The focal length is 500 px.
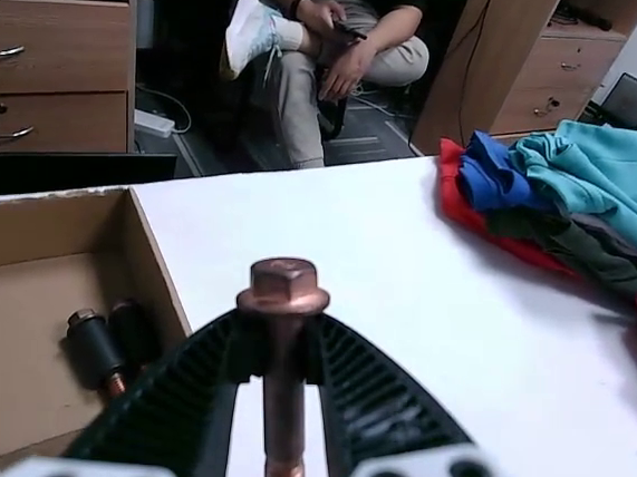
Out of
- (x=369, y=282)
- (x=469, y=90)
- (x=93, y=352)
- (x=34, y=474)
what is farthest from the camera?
(x=469, y=90)

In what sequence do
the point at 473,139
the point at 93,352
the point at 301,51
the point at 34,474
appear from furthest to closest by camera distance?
the point at 301,51
the point at 473,139
the point at 93,352
the point at 34,474

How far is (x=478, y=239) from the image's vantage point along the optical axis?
46.9cm

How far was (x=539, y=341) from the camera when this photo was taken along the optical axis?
1.272ft

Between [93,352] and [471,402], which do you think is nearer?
[93,352]

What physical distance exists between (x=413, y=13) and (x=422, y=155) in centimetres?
76.3

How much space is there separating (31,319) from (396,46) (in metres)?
1.437

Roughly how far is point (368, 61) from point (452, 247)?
1.085 m

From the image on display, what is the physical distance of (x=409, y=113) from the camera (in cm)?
250.3

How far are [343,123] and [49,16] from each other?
142.2 cm

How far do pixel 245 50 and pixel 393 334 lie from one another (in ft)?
3.473

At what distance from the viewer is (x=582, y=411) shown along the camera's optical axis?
0.347m

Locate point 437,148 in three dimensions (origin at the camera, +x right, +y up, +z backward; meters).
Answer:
(0.498, 0.375, -2.116)

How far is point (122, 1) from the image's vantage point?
95.4cm

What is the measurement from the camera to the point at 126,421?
0.289 ft

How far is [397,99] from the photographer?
8.433 feet

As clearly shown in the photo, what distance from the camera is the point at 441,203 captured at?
0.500m

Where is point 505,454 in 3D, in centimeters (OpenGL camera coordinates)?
(11.3, -13.0, -31.0)

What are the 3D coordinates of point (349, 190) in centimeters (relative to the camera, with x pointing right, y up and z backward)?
(3.0, 4.7, -48.4)

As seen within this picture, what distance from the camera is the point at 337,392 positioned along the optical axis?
100mm

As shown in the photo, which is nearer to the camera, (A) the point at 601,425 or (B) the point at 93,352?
(B) the point at 93,352

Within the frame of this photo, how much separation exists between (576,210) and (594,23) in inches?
72.09

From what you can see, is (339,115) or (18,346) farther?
(339,115)
